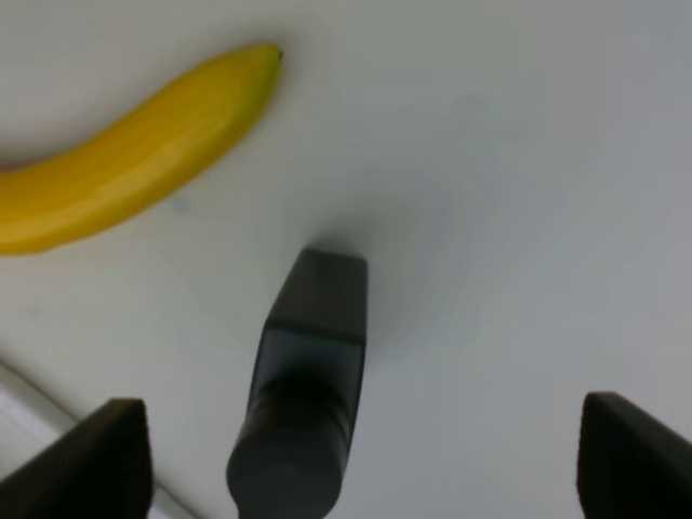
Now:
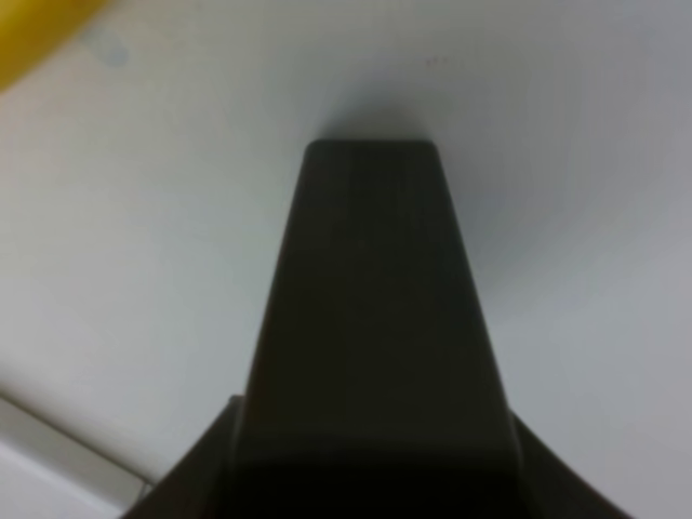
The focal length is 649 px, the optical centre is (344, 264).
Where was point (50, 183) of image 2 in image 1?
[131, 278]
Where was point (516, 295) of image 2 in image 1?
[394, 351]
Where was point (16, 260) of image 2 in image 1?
[101, 324]
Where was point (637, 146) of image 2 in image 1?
[449, 265]
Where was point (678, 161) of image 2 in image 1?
[471, 274]
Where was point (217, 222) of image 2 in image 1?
[224, 302]
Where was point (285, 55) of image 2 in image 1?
[270, 213]
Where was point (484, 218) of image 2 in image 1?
[374, 303]
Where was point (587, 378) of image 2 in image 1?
[440, 407]
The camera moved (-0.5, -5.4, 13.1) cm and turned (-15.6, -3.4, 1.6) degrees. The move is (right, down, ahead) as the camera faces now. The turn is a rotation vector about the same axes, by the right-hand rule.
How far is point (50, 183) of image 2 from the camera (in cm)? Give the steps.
Same point in image 1: (131, 278)
Lens distortion: small
Without the rotation = (131, 278) rotated by (15.6, 3.4, -1.6) degrees = (165, 105)
Shift in x = 165 - 50 = 115 px
Pixels from centre = 165 - 344 = -179 px
Depth = (focal length * move right - pixels from centre * move ahead) / shift = (649 * (-0.5) - (-179) * 13.1) / 115 = (-324.5 - (-2344.9)) / 115 = 2020.4 / 115 = 17.6 cm
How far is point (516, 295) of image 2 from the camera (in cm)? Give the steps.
Same point in image 1: (394, 351)
Lens distortion: small
Without the rotation = (394, 351) rotated by (15.6, 3.4, -1.6) degrees = (433, 171)
Shift in y = 171 - 295 = -124 px
Pixels from centre = 171 - 264 = -93 px
Depth = (focal length * move down - pixels from centre * move ahead) / shift = (649 * (-5.4) - (-93) * 13.1) / (-124) = (-3504.6 - (-1218.3)) / (-124) = -2286.3 / (-124) = 18.4 cm
